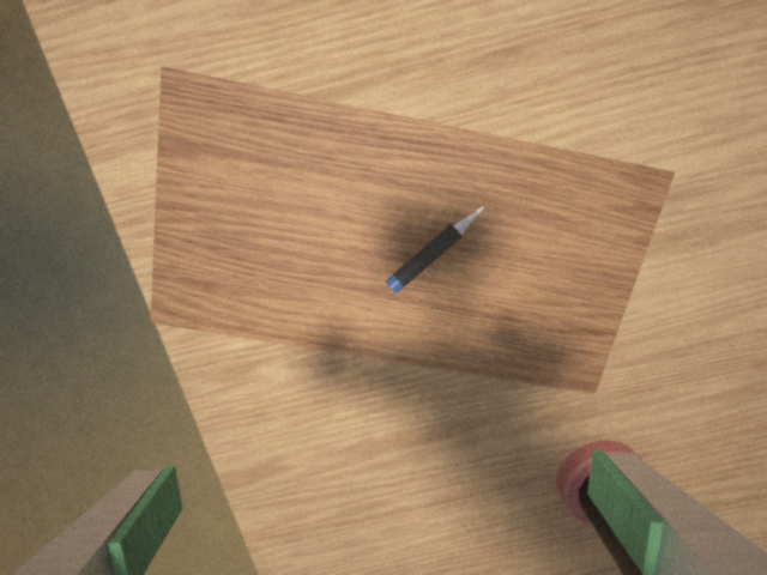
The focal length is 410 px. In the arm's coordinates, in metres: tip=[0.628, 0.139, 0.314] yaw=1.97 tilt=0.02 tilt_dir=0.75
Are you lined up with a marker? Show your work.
Marker: at (430, 253)
Where the gripper would land: (377, 261)
Gap right in the picture ~ 0.045 m
Gap up in the picture ~ 0.009 m
Picture right, in the arm's axes = (cos(yaw), sin(yaw)) = (cos(1.97), sin(1.97)) = (-0.389, 0.921)
Picture up, in the arm's axes = (-sin(yaw), cos(yaw)) = (-0.921, -0.389)
Move = gap right * picture right + gap up * picture up = 0.045 * (-0.389, 0.921) + 0.009 * (-0.921, -0.389) = (-0.026, 0.038) m
Target = tip + move = (0.628, 0.139) + (-0.026, 0.038) = (0.602, 0.177) m
Length of the move = sqrt((-0.026)**2 + 0.038**2) = 0.046 m
Lined up (within 0.02 m)? 0.046 >= 0.02, so no
